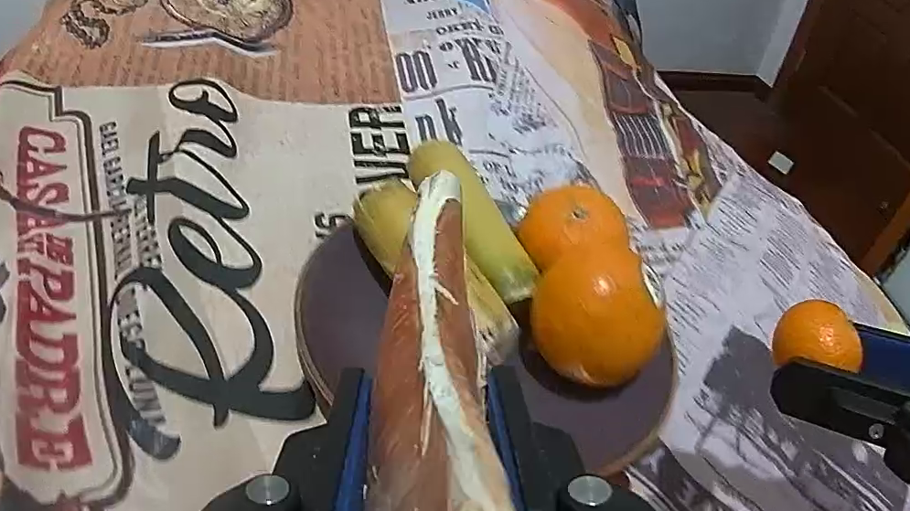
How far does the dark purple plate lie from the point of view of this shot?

The estimated depth of the dark purple plate from the camera is 27.5 centimetres.

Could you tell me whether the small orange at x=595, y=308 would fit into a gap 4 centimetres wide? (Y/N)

N

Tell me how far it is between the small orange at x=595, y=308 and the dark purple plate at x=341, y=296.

Taking depth into account, the small orange at x=595, y=308 and the dark purple plate at x=341, y=296 are 12.2 centimetres apart.

